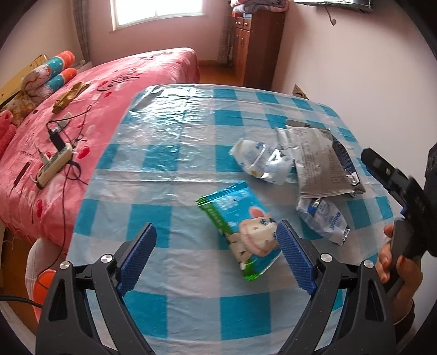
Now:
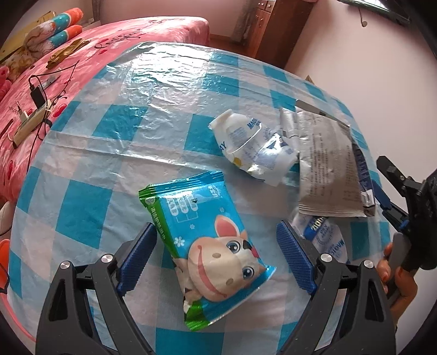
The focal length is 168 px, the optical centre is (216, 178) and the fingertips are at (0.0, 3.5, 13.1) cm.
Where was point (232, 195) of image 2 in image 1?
[255, 195]
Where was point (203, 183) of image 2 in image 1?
[235, 190]
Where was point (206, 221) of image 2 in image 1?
[245, 210]
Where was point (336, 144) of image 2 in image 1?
[319, 146]
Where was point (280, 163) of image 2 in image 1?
[282, 169]
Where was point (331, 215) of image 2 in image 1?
[326, 196]
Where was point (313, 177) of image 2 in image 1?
[307, 173]
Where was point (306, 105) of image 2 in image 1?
[294, 122]
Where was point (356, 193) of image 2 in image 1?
[341, 177]
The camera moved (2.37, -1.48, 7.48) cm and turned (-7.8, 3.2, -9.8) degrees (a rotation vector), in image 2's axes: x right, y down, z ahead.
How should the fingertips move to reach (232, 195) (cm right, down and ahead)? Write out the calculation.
In image 1: (255, 195)
Lens distortion: small
With the camera's turn undone = (255, 195) rotated by (7.8, -3.2, 9.8) degrees = (244, 178)
Shift in y = 178 - 195 = -17 px
Pixels from centre = 178 - 178 = 0 px
Depth = (focal length × move down - pixels from centre × move ahead) / shift = (168 × (-1.48) - 0 × 7.48) / (-17) = (-248.64 - 0) / (-17) = -248.64 / (-17) = 14.6 cm
Right of the camera = (x - centre x) × depth / focal length = (232 - 216) × 14.6 / 168 = 1.4 cm
Down from the camera = (y - centre y) × depth / focal length = (195 - 178) × 14.6 / 168 = 1.5 cm
From the fingertips = (right, down, depth) - fingertips = (1.4, 1.5, 14.6) - (0.0, 3.5, 13.1) = (1.4, -2.0, 1.5) cm
Would the fingertips close on that exact spot? no
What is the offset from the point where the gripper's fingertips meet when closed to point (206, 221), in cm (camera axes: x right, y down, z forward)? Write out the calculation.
In image 1: (245, 210)
Lens distortion: small
With the camera's turn undone = (245, 210) rotated by (7.8, -3.2, 9.8) degrees = (231, 190)
Shift in y = 190 - 221 = -31 px
Pixels from centre = 190 - 178 = 12 px
Depth = (focal length × move down - pixels from centre × move ahead) / shift = (168 × (-1.48) - 12 × 7.48) / (-31) = (-248.64 - 89.76) / (-31) = -338.4 / (-31) = 10.9 cm
Right of the camera = (x - centre x) × depth / focal length = (206 - 216) × 10.9 / 168 = -0.6 cm
Down from the camera = (y - centre y) × depth / focal length = (221 - 178) × 10.9 / 168 = 2.8 cm
From the fingertips = (right, down, depth) - fingertips = (-0.6, 2.8, 10.9) - (0.0, 3.5, 13.1) = (-0.6, -0.7, -2.2) cm
Would the fingertips close on that exact spot? maybe
